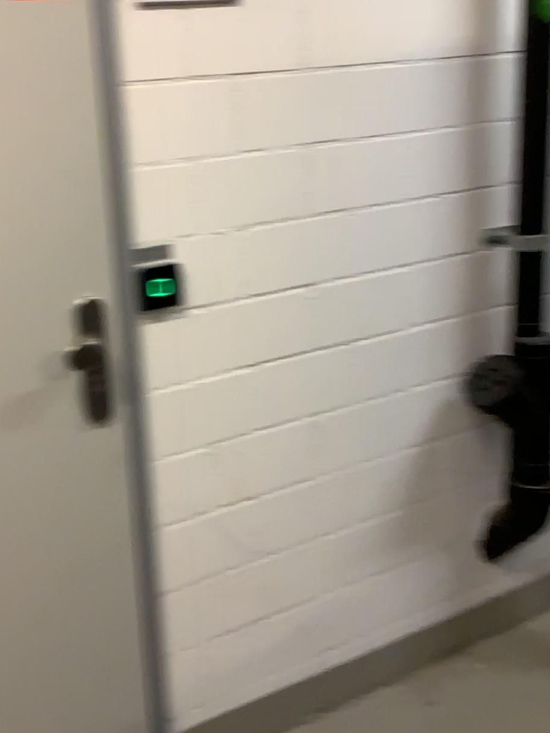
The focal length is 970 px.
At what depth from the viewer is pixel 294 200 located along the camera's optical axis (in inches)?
77.0

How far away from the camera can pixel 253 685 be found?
7.32ft

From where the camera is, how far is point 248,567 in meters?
2.14

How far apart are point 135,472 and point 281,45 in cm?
88

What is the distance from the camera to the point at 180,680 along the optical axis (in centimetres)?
211

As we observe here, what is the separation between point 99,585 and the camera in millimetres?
1921

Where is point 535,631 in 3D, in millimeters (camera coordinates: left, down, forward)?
(-677, 689, 2645)

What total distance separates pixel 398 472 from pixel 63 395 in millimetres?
878

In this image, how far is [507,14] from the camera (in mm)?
2124

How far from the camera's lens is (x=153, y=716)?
208 cm

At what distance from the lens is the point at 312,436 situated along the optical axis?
2.14m

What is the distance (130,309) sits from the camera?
5.94ft

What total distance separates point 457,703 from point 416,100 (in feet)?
4.64

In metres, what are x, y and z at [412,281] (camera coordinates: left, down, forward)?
(-0.31, -0.19, 2.17)

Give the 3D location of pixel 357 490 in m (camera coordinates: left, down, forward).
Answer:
(-0.19, 0.28, 2.25)

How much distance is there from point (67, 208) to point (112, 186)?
0.09 metres

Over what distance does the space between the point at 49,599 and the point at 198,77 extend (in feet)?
3.37

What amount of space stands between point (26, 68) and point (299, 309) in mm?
752
